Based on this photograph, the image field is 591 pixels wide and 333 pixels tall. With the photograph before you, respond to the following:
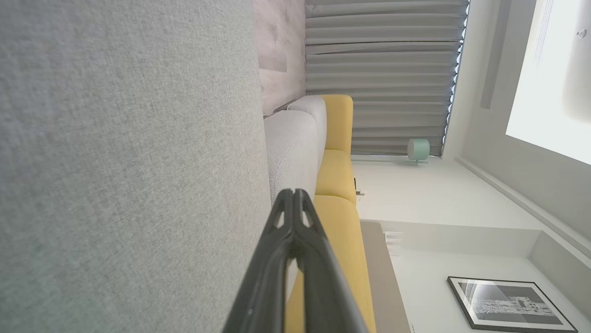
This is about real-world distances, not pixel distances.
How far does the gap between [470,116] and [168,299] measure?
4085 millimetres

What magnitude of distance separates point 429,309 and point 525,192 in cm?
174.8

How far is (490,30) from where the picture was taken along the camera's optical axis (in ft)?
9.68

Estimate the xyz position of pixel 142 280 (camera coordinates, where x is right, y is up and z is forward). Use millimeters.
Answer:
(-88, -66, 132)

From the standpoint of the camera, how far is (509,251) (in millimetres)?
1901

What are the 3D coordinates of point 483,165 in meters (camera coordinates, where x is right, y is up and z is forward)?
(2.336, 0.013, 2.986)

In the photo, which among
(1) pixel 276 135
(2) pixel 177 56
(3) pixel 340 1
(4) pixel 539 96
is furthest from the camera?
(3) pixel 340 1

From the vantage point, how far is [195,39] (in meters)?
0.18

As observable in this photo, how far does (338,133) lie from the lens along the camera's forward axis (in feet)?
9.26

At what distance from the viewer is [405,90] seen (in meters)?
3.38

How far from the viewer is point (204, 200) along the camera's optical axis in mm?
192

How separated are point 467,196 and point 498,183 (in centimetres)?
52.0

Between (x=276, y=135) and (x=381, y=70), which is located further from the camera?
(x=381, y=70)

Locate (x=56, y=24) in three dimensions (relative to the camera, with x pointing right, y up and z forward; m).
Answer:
(-0.095, 0.056, 0.090)

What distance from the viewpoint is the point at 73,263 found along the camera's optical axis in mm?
97

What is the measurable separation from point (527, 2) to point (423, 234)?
8.496 ft

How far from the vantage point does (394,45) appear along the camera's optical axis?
3.21 metres

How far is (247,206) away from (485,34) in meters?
3.99

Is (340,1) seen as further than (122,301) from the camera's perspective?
Yes

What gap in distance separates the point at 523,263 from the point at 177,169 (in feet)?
8.70

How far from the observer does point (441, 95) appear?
10.964 ft

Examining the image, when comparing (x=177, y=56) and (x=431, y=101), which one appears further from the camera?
(x=431, y=101)

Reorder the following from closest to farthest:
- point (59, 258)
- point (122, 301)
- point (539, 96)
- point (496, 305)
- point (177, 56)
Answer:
point (59, 258) → point (122, 301) → point (177, 56) → point (496, 305) → point (539, 96)
